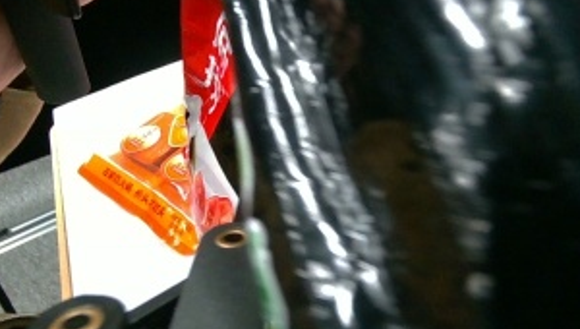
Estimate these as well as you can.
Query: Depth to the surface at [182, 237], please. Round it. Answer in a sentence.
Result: Looking through the camera, the surface at [182, 237] is about 0.33 m away.
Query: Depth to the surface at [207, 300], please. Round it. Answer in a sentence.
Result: Looking through the camera, the surface at [207, 300] is about 0.07 m away.
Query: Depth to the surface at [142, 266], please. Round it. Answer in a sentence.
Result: Looking through the camera, the surface at [142, 266] is about 0.32 m away.
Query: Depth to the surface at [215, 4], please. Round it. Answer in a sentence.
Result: Looking through the camera, the surface at [215, 4] is about 0.14 m away.
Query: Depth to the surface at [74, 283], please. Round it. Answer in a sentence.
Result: Looking through the camera, the surface at [74, 283] is about 0.33 m away.
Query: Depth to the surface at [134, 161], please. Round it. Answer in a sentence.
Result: Looking through the camera, the surface at [134, 161] is about 0.39 m away.
